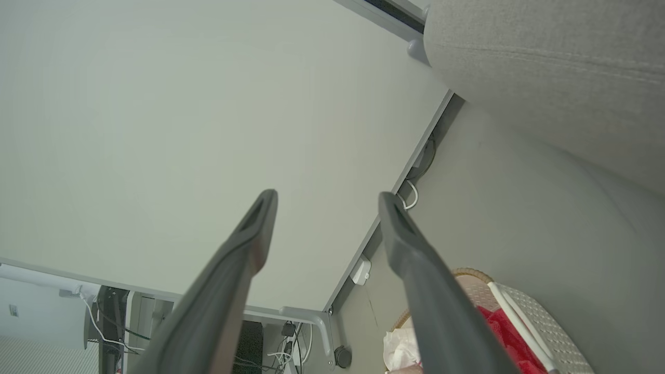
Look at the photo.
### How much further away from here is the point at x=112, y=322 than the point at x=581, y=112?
roughly 72.7cm

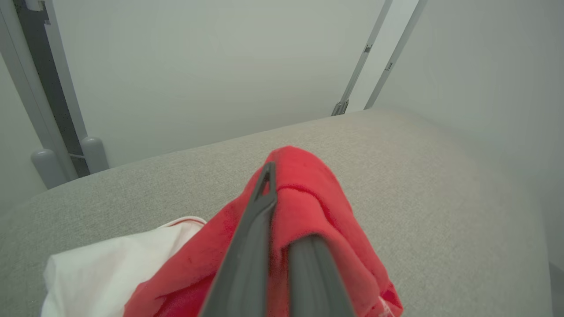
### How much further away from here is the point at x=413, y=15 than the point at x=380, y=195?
roughly 42.7cm

